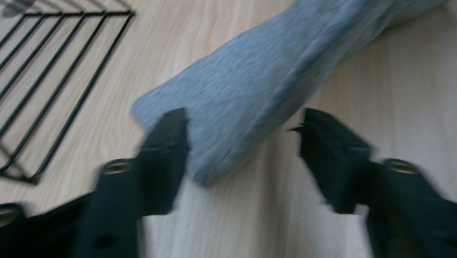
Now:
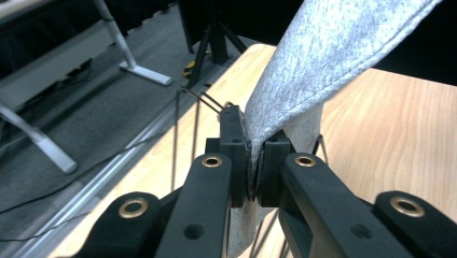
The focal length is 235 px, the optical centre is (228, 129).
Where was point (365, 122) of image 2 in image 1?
out of view
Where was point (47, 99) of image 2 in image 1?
out of view
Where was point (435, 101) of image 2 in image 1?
out of view
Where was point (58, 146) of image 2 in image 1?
out of view
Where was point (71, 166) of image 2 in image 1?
out of view
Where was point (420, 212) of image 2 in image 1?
on the gripper
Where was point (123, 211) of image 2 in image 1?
on the gripper
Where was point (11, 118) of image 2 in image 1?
out of view
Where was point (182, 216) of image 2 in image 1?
on the gripper
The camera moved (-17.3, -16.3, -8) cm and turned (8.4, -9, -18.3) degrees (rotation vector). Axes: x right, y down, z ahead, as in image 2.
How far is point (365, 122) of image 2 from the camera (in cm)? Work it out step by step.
Same point in image 1: out of view, so can't triangulate
Depth by eye ~ 40.3 cm
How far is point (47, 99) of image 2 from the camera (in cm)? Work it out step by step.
Same point in image 1: out of view, so can't triangulate
Depth by eye ~ 164.4 cm
